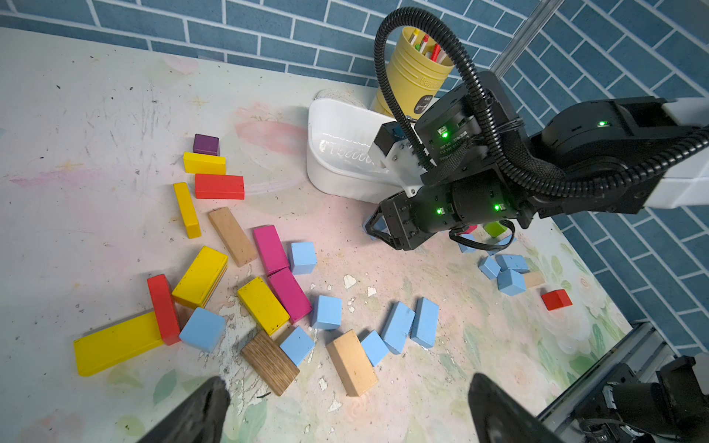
Side of the light blue cube at pixel 203,331 with respect to the end effector: left or right? Reply in plain English.
In this image, the light blue cube at pixel 203,331 sits on the gripper's left.
How far is the white tray at pixel 343,126 from the end of the gripper fingers, in cm? Roughly is fine. Reply in plain English.
Measured from the fingertips, the white tray at pixel 343,126 is 43 centimetres away.
30 centimetres forward along the gripper axis — would that still leave it short of the light blue cube at pixel 203,331?
Nope.
